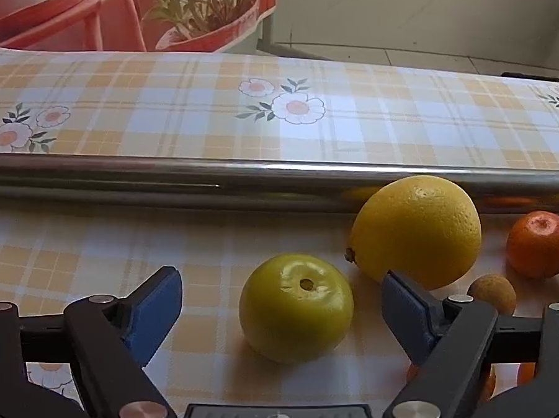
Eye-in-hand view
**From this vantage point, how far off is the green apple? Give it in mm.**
162 millimeters

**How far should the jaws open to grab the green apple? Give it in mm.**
45 millimeters

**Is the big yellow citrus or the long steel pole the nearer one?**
The big yellow citrus

